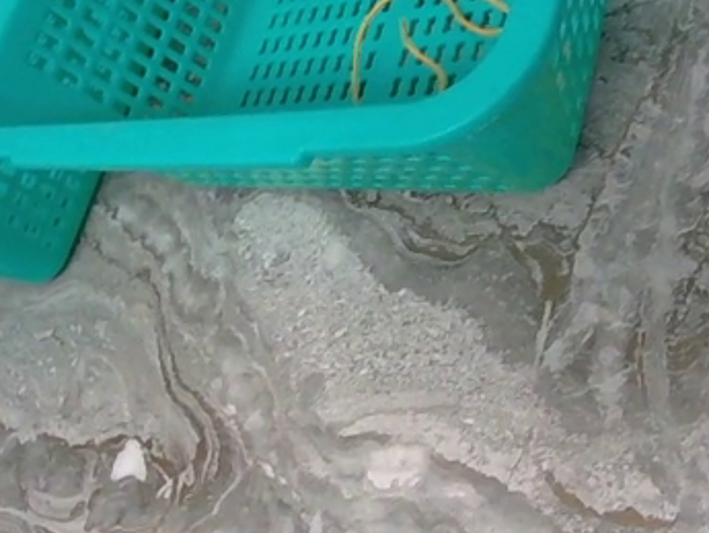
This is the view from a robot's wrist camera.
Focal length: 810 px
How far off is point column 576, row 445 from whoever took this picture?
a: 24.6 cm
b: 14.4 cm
a

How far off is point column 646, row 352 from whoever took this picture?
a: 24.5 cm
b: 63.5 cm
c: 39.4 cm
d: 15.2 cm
a

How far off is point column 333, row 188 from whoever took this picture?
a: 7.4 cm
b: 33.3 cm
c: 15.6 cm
b

